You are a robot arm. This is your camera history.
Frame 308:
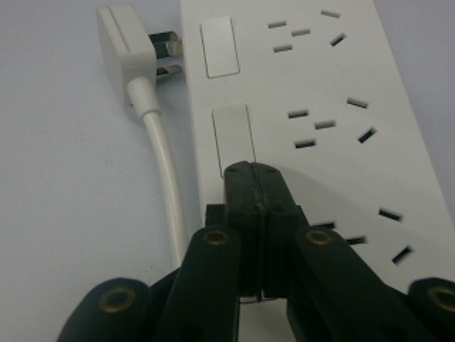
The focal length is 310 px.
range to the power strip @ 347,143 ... 116mm
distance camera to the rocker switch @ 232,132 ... 122mm
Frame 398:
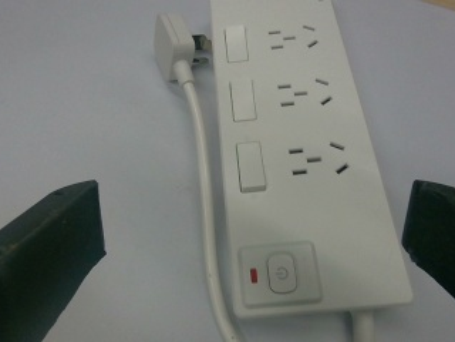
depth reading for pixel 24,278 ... 61mm
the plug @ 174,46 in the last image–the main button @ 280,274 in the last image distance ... 151mm
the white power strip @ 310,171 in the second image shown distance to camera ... 170mm
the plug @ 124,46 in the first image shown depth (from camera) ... 127mm
